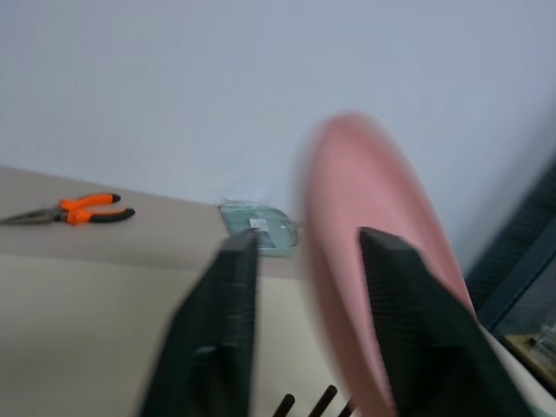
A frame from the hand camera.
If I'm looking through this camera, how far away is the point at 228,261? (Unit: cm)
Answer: It's 7.9 cm away.
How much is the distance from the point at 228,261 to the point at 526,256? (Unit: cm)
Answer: Close to 112.3 cm.
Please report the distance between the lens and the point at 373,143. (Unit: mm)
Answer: Roughly 253 mm.
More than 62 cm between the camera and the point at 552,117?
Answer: Yes
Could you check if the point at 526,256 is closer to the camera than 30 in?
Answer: No
